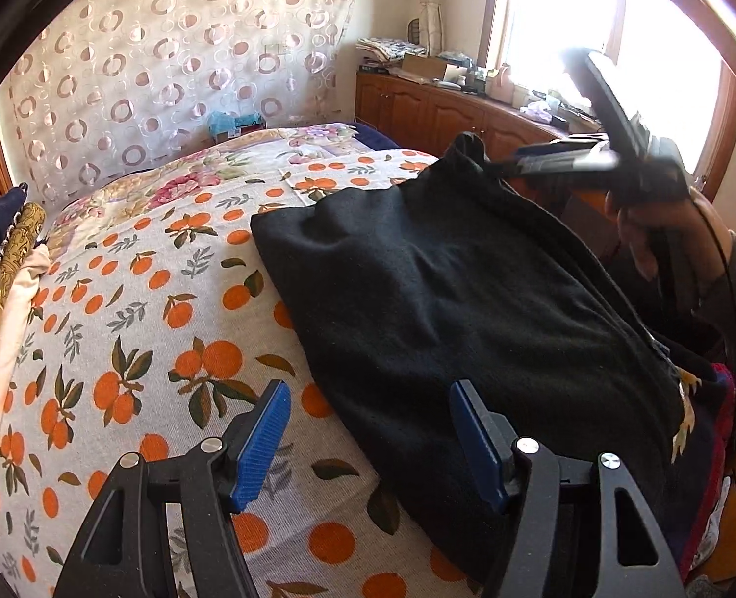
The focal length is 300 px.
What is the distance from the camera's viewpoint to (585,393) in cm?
11.2

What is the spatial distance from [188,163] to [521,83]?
162.5cm

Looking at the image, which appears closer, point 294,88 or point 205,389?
point 205,389

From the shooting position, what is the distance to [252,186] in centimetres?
29.7

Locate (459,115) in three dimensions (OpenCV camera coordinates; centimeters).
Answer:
(43.8, -89.7, 124.0)

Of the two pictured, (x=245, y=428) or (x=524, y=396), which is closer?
(x=245, y=428)

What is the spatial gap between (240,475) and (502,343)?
0.127 metres

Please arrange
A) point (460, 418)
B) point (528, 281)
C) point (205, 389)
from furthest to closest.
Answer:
point (528, 281), point (205, 389), point (460, 418)

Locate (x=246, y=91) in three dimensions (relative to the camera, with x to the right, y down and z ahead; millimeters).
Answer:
(-730, -1262, 1423)

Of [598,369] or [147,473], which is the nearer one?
[147,473]

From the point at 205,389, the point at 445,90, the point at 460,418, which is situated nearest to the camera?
the point at 460,418

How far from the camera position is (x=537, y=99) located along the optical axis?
1.124 meters

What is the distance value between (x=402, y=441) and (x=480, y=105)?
147.2 cm

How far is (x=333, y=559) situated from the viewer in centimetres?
9.1

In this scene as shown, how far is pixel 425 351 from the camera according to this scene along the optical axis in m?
0.138

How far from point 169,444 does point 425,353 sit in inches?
5.39

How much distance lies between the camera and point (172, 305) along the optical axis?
0.178 metres

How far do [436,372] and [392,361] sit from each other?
0.021 m

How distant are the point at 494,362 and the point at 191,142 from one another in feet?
6.562

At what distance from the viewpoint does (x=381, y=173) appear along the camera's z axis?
335 mm

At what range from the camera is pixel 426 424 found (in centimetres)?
12.0

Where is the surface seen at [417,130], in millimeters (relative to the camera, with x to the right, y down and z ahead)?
(273, -944, 1503)

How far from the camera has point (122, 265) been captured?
20.5 cm
